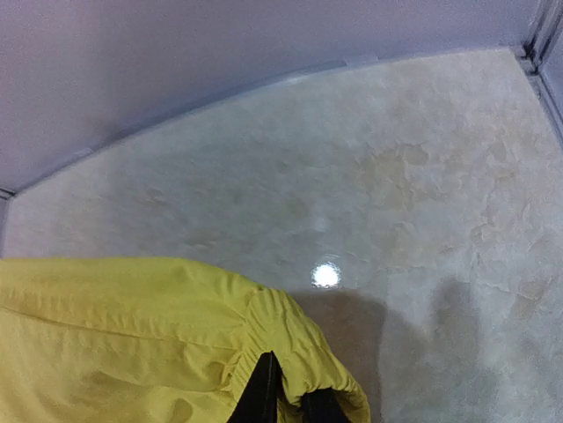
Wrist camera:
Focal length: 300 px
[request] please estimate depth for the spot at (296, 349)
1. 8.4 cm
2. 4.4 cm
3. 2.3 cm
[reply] 1
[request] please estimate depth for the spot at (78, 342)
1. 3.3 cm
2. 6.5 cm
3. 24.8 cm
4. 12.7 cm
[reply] 3
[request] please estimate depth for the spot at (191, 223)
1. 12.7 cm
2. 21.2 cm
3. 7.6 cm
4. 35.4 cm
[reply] 4
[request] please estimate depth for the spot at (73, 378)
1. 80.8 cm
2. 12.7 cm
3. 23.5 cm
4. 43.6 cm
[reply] 3
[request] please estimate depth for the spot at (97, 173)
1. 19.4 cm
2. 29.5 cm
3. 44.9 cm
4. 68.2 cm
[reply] 3
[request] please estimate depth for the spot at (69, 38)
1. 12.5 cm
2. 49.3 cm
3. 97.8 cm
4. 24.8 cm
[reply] 4
